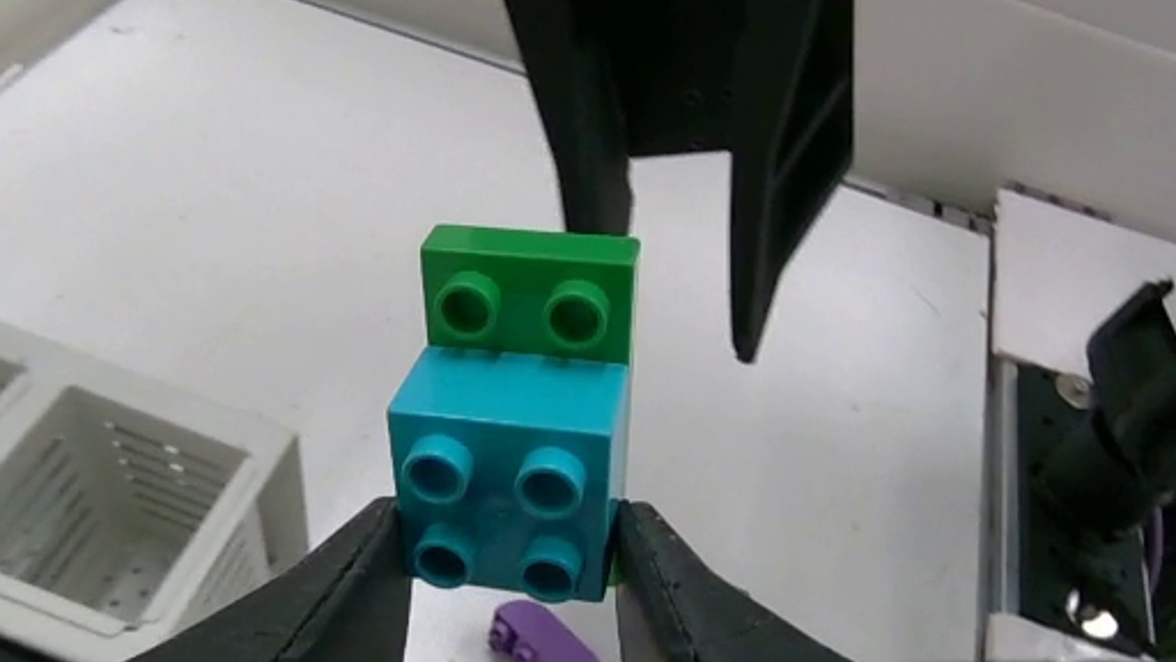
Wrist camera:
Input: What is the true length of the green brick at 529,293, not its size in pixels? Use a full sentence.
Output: Physically, the green brick at 529,293 is about 3.1 centimetres in length.
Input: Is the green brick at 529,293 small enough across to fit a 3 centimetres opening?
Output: yes
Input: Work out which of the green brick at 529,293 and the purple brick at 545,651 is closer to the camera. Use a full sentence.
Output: Of the green brick at 529,293 and the purple brick at 545,651, the camera is closer to the green brick.
